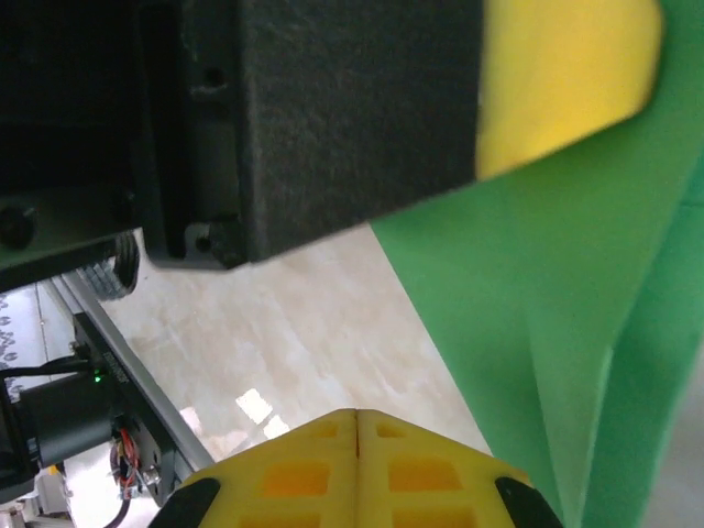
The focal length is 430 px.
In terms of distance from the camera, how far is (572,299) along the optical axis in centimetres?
9.3

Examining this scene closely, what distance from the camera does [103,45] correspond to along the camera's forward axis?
6.0 cm

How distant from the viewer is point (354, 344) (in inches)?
5.83

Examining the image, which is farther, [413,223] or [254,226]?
[413,223]

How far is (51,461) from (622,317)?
0.390m

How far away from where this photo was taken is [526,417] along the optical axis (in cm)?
10.7

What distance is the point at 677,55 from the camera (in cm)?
7.2

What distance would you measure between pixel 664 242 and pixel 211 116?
3.26 inches

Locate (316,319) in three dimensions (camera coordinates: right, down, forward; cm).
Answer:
(-1.3, 1.9, 16.0)

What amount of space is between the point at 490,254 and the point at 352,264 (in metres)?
0.048

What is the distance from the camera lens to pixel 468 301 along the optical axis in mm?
113

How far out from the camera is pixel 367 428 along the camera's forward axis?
0.264 feet

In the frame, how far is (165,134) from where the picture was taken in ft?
0.221

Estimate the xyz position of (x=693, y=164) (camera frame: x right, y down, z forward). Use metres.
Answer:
(0.059, -0.018, 0.074)

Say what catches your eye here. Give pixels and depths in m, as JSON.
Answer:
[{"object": "creased paper", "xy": [572, 297], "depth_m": 0.093}]

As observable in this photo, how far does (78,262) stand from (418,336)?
0.292ft

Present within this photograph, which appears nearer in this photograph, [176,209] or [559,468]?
[176,209]

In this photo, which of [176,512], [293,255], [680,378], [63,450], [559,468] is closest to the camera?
[176,512]
